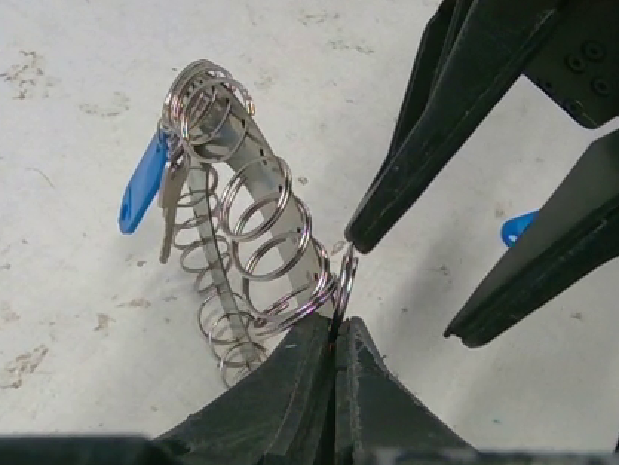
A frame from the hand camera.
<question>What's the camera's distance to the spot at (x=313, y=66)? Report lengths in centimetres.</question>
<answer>39.8 centimetres</answer>
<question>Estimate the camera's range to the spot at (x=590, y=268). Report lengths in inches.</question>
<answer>5.8 inches</answer>
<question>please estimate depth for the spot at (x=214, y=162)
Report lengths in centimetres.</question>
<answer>17.8 centimetres</answer>
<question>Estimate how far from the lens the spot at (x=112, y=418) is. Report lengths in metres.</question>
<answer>0.252 metres</answer>
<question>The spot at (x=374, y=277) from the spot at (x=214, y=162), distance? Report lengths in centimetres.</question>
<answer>14.9 centimetres</answer>
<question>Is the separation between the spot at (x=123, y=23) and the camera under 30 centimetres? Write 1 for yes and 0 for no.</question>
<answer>0</answer>
